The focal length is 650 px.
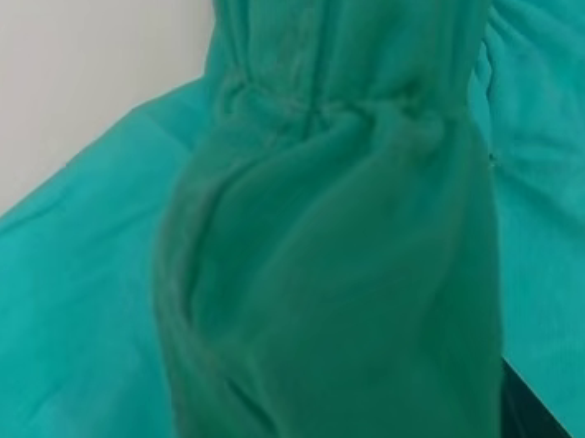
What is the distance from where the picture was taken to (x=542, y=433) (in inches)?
2.65

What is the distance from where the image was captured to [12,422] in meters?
0.130

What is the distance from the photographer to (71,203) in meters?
0.139

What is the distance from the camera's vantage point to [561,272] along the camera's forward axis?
0.102m

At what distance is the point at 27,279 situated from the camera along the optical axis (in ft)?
0.451

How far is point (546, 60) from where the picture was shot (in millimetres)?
110

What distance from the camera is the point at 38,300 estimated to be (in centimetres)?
13.6
